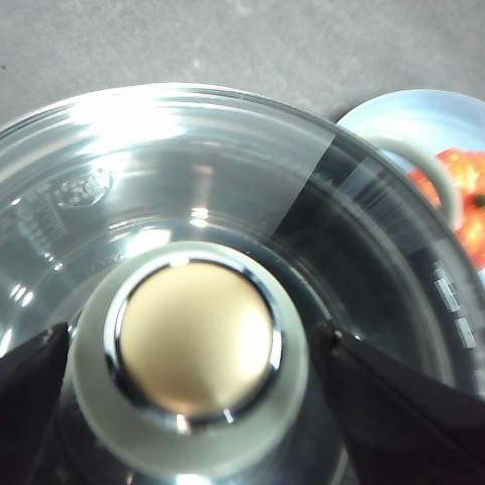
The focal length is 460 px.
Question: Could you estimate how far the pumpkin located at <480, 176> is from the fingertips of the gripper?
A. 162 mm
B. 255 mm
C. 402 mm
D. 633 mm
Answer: B

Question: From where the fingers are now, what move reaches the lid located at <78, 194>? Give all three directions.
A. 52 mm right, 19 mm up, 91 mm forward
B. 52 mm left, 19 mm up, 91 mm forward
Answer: B

